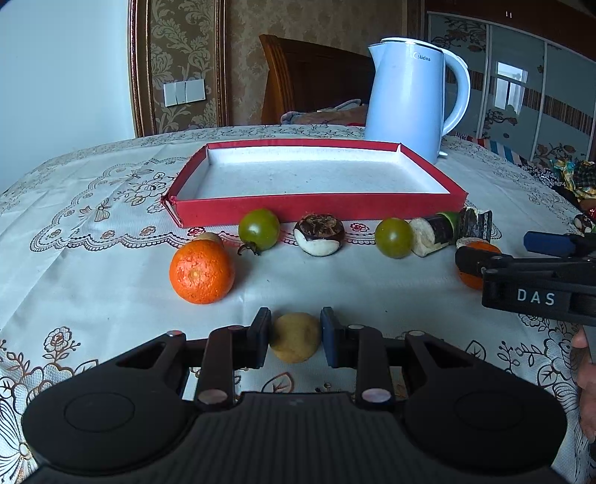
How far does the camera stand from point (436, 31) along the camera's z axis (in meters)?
2.397

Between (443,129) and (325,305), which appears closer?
(325,305)

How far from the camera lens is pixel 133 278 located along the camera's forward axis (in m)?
0.196

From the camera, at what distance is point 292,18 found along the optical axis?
1099mm

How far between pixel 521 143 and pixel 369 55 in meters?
2.260

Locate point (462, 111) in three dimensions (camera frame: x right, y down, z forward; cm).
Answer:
(32.4, -26.4, 42.1)

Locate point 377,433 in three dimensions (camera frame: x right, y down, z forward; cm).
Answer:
(1.7, 3.9, 4.7)

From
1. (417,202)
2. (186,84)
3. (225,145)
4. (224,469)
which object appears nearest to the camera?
(224,469)

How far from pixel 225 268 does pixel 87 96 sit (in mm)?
975

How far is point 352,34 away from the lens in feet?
4.864

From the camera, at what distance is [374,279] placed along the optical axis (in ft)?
0.673

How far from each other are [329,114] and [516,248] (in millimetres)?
1113

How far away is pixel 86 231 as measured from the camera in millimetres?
248

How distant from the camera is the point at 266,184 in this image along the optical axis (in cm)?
34.0

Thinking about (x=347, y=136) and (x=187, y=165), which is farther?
(x=347, y=136)

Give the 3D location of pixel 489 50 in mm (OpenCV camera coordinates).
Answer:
(2330, -2371, 2066)

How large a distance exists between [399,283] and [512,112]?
367.3cm

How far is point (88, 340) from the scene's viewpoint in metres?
0.142

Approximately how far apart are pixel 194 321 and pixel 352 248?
142mm

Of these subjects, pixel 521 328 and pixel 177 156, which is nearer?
pixel 521 328

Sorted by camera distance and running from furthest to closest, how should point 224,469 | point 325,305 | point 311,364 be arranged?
point 325,305
point 311,364
point 224,469

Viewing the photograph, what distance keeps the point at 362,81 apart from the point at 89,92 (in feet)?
5.257

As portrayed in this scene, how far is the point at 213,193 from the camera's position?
31.7cm
